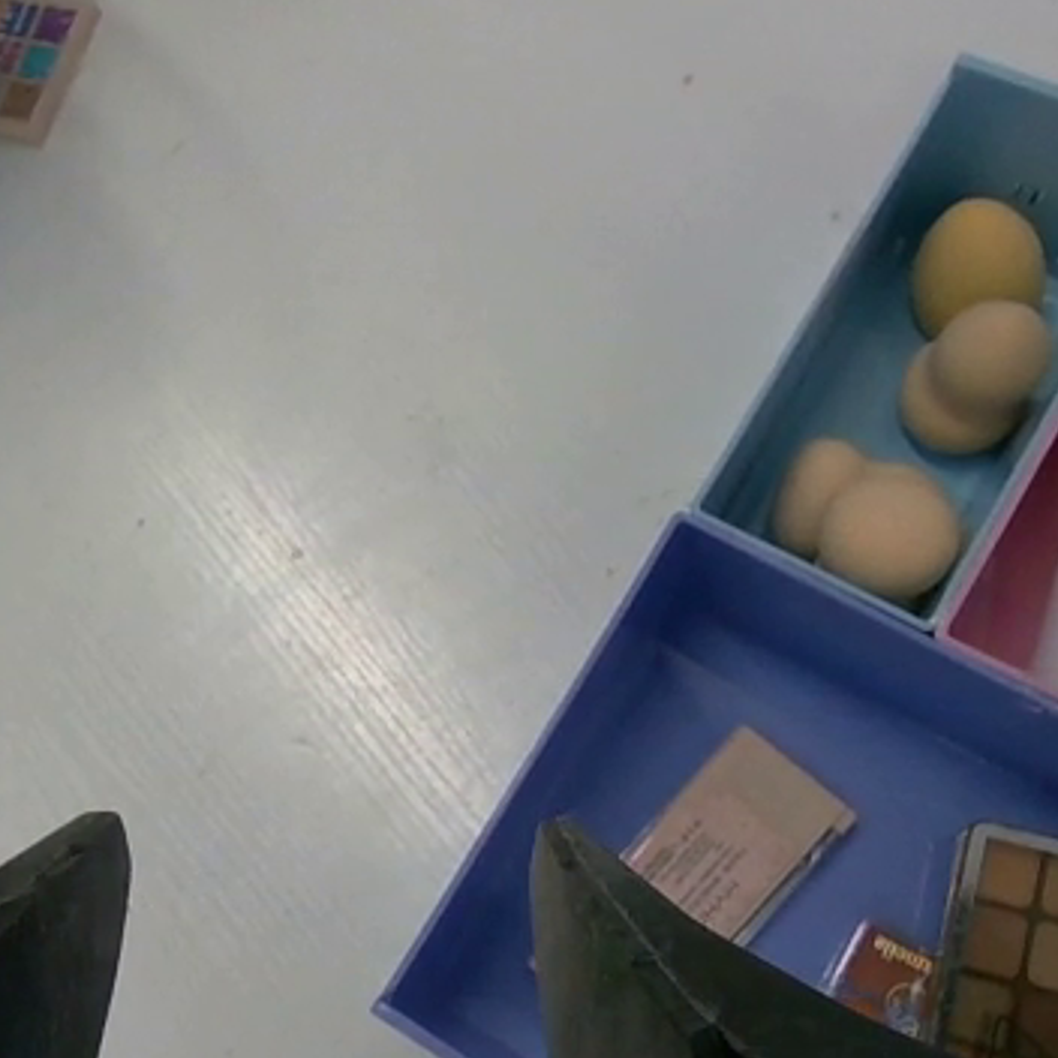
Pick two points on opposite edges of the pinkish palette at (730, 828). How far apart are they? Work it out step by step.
Physical size ≈ 4.5 cm
Edge pixels: (682, 785), (794, 886)
Apparent size = √((794 − 682)² + (886 − 785)²) = 151 px
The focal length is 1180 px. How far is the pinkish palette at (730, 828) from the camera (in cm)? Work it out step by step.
Depth = focal length × physical size ÷ apparent size = 1180 × 4.5 ÷ 151 = 35.2 cm
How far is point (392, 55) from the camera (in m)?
0.476
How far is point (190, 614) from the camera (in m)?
0.438
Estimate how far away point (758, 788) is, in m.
0.372
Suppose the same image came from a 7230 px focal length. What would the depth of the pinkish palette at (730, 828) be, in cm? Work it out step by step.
Depth = focal length × physical size ÷ apparent size = 7230 × 4.5 ÷ 151 = 215.5 cm
